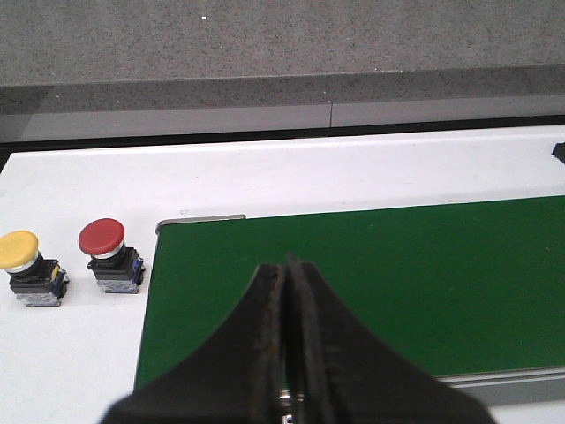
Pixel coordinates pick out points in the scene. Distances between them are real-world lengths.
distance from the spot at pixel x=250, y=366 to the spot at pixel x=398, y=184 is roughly 47.0 cm
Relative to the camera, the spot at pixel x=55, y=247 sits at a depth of 45.6 cm.
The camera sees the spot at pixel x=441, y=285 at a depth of 33.7 cm.
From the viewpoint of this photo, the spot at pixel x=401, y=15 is 58.9 cm away.
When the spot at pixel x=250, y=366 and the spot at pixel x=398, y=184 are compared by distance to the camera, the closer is the spot at pixel x=250, y=366.
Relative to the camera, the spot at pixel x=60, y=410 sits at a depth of 34.5 cm.
